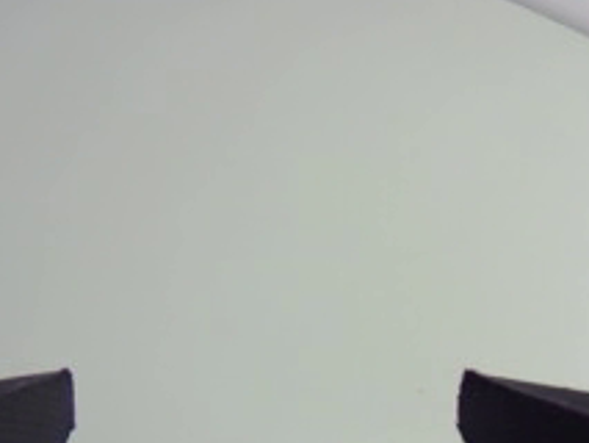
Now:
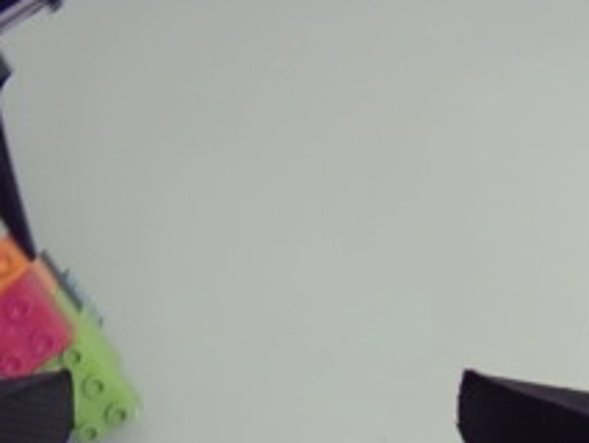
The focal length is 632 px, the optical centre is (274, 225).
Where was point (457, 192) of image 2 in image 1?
[315, 173]
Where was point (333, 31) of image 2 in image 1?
[186, 38]
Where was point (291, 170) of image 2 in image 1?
[157, 171]
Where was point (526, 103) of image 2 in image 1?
[375, 83]
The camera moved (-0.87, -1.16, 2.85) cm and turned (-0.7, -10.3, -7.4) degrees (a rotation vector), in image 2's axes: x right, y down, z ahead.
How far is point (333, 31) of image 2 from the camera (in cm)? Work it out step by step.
Same point in image 1: (186, 38)
Lens distortion: too large to triangulate
Estimated depth ~ 51.8 cm
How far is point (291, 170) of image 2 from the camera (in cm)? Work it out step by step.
Same point in image 1: (157, 171)
Lens distortion: small
With the camera's turn undone = (157, 171) rotated by (0.7, 10.3, 7.4) degrees = (280, 157)
Disparity in y = 157 - 170 = -13 px
Pixels from centre = 157 - 225 = -68 px
Depth = (focal length * move down - pixels from centre * move ahead) / disparity = (632 * (-1.16) - (-68) * 2.85) / (-13) = (-733.12 - (-193.8)) / (-13) = -539.32 / (-13) = 41.5 cm
